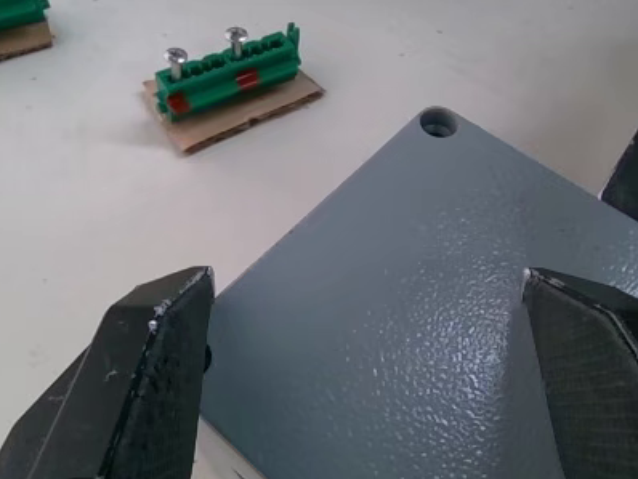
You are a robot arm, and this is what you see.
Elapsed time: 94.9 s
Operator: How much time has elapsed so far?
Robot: The elapsed time is 94.9 s.
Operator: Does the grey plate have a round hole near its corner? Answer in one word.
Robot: Yes
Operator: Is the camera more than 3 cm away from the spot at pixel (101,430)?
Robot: Yes
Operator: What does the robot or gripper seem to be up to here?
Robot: Handling a flat grey plate
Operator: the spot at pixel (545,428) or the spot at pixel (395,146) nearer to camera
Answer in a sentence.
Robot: In this photo, of the spot at pixel (545,428) and the spot at pixel (395,146), the one closer to the camera is the spot at pixel (545,428).
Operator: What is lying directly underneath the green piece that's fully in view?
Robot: A piece of cardboard
